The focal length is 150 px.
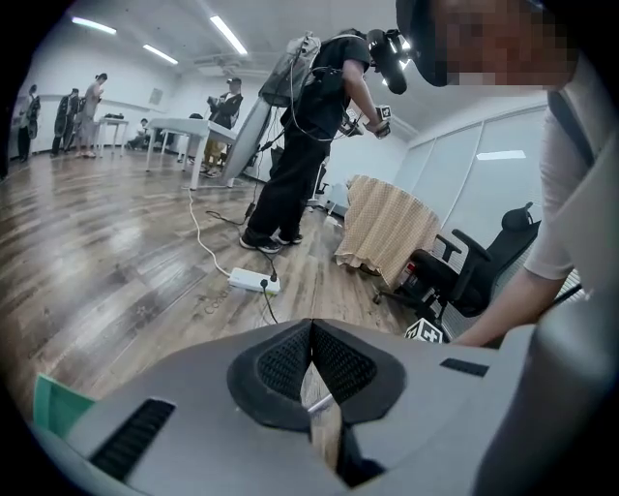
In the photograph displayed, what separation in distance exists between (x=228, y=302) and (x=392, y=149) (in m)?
4.51

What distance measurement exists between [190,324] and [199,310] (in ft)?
0.20

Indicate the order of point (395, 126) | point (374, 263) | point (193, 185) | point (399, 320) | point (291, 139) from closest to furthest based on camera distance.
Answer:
point (291, 139)
point (399, 320)
point (374, 263)
point (193, 185)
point (395, 126)

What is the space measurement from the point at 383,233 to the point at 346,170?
3.10 m

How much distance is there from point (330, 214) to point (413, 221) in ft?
8.87

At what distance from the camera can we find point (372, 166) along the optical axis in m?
3.33

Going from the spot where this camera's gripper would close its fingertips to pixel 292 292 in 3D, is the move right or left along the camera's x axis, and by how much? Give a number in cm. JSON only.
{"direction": "left", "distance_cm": 10.1}

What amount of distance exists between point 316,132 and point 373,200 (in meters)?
0.64

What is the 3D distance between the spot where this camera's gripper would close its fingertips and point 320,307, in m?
0.64

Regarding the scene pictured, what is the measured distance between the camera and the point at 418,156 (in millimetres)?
2404

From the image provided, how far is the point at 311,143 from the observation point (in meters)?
0.66

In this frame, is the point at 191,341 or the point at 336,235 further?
the point at 336,235

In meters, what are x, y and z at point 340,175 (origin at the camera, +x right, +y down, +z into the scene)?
(0.768, -1.869, 3.526)

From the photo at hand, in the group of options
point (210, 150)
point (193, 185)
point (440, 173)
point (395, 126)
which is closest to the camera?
point (193, 185)

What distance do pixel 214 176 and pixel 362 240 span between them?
112.66 inches

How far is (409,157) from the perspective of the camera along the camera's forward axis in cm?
278.2

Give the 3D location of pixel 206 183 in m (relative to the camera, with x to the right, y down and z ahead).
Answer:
(-1.507, -0.930, 1.750)

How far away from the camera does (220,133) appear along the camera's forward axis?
125.6 cm

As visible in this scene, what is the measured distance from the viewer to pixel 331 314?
682 millimetres

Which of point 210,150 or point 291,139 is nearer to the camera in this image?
point 291,139

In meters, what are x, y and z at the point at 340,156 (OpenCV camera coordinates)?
(0.761, -2.349, 3.363)

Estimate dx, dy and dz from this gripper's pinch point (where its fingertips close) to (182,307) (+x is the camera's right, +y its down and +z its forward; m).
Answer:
(-0.445, 0.149, 0.273)

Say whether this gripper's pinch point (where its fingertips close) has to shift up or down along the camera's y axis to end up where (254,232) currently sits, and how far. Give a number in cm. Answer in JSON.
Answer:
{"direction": "up", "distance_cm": 15.0}

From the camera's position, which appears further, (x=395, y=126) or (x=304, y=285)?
(x=395, y=126)

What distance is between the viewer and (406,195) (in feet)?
2.96

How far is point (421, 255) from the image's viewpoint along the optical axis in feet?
2.70

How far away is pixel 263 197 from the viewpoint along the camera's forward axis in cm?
77.1
